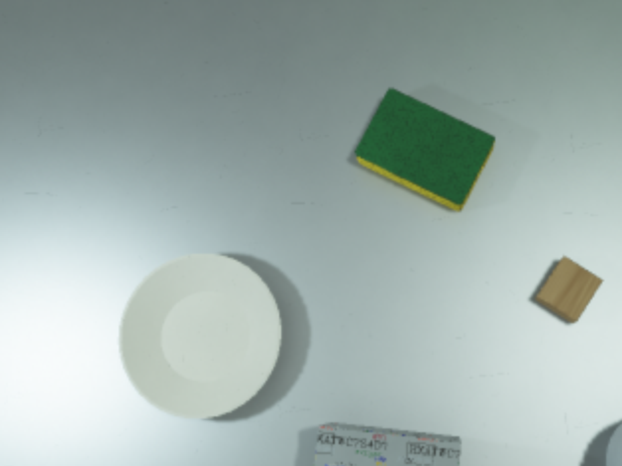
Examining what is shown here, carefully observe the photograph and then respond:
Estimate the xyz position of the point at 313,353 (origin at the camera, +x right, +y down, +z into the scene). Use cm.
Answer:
(0.3, 11.2, 73.9)

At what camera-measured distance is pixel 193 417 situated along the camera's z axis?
723mm

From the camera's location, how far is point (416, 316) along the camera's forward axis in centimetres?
73.0

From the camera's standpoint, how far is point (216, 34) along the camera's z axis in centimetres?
82.0

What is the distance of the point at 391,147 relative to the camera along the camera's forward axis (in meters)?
0.73

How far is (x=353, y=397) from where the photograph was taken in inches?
28.54

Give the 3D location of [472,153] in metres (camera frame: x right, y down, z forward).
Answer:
(0.148, -0.072, 0.720)

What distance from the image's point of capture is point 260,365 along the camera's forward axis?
0.73m

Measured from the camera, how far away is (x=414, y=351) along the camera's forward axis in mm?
724

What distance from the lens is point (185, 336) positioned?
0.76 meters

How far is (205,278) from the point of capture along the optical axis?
0.76 metres
